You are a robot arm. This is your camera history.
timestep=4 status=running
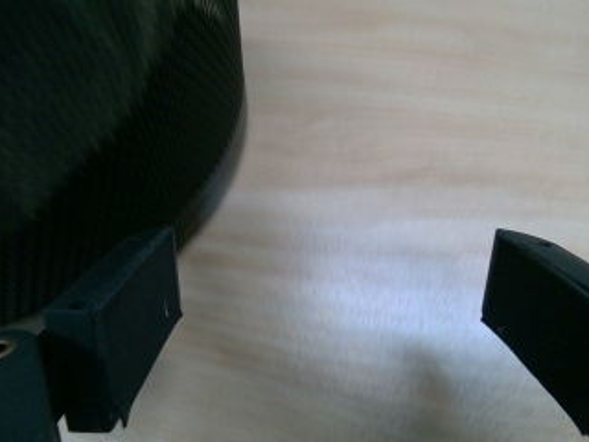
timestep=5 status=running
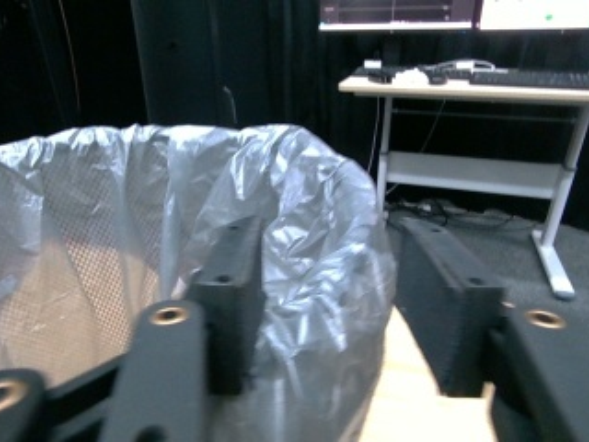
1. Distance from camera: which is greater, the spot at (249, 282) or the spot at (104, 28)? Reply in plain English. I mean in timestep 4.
Probably the spot at (249, 282).
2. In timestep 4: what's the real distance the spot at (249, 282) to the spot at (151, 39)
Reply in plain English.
~7.7 cm
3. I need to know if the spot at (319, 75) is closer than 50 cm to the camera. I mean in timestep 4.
yes
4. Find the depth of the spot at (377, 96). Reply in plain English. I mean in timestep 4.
Estimated at 18.0 cm.
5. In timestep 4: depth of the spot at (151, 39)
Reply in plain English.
9.5 cm or so.
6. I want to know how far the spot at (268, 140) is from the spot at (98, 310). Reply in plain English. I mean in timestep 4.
About 11.7 cm, straight-line.
